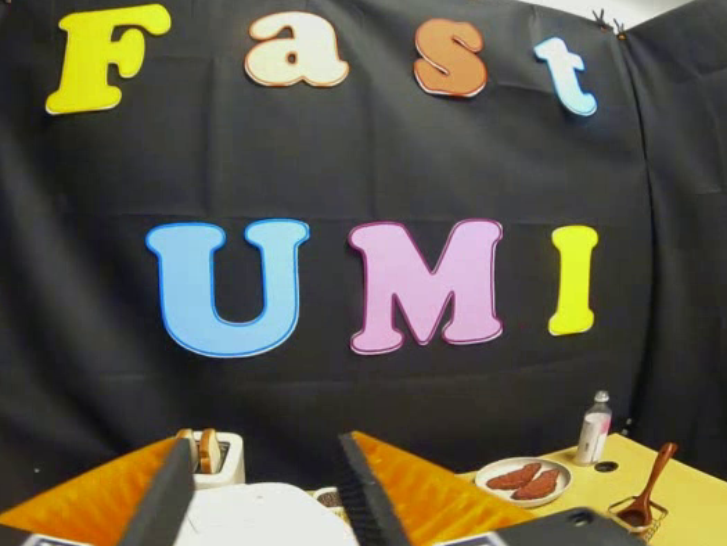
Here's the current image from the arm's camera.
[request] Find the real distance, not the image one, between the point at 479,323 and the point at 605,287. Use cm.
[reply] 41.1 cm.
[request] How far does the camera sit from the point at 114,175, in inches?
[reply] 30.5 in.
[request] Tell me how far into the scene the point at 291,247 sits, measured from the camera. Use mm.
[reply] 878 mm.
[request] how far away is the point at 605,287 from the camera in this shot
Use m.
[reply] 1.059 m.
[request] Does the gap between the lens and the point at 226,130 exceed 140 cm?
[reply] No.
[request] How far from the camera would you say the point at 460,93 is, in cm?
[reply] 95.9 cm.
